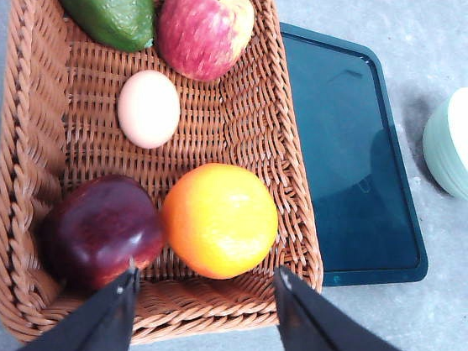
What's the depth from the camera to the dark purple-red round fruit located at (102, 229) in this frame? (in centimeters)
Around 20.1 cm.

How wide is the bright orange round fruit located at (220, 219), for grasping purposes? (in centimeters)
roughly 7.4 cm

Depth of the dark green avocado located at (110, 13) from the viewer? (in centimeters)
The dark green avocado located at (110, 13) sits about 26.7 cm away.

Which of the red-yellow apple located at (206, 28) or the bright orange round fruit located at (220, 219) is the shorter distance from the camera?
I'd say the bright orange round fruit.

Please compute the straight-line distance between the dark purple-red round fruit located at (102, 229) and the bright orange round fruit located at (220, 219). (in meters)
Around 0.070 m, point to point.

